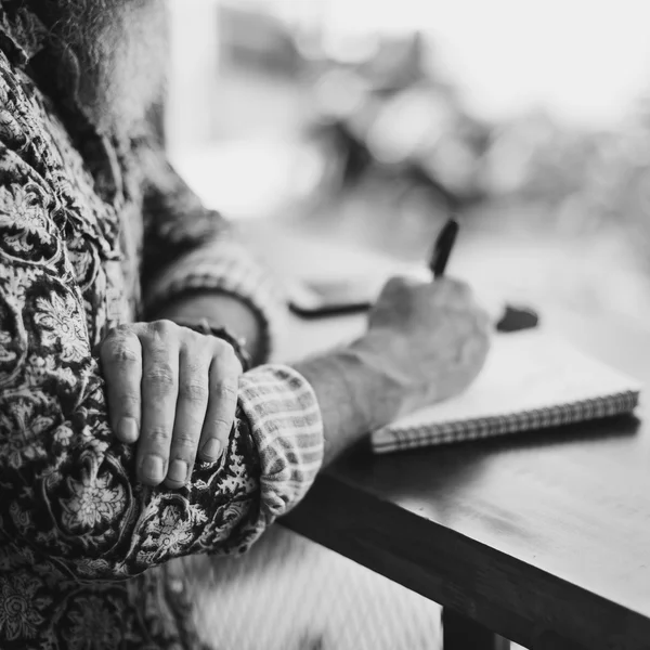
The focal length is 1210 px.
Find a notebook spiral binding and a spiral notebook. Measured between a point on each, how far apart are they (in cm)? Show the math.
Notebook spiral binding: at (505, 423), depth ≈ 85.7 cm
Spiral notebook: at (518, 395), depth ≈ 88.8 cm
Gap in the image plane ≈ 2.2 cm
Depth gap = 88.8 − 85.7 = 3.1 cm
Straight-line distance = √(gap in the image plane² + depth gap²) = √(2.2² + 3.1²) = 3.8 cm
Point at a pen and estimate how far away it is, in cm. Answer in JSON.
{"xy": [443, 247], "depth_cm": 93.8}
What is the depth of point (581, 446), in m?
0.846
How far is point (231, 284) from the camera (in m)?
0.990
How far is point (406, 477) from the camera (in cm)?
80.9
